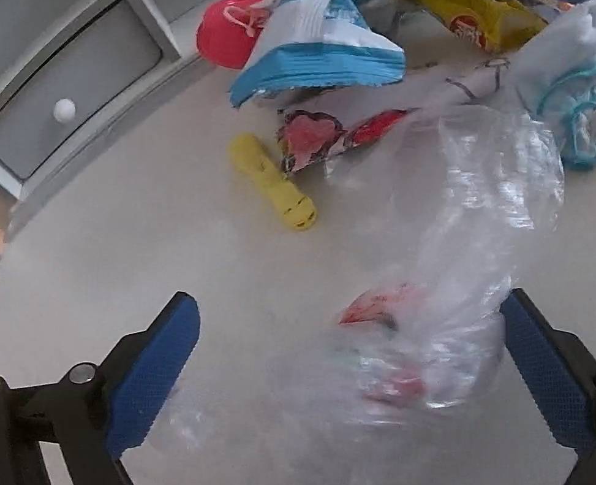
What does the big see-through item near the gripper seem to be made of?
It seems to be made of thin, clear plastic.

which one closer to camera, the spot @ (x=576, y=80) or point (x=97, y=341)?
the spot @ (x=576, y=80)

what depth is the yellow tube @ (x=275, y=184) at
about 18.4cm

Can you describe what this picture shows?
A gripper with blue pads reaches around a crumpled clear plastic bag on a pale surface, with wrappers, a small yellow object and a grey drawer beyond it.

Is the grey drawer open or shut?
It looks shut.

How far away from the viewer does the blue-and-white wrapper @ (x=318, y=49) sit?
about 12.7cm

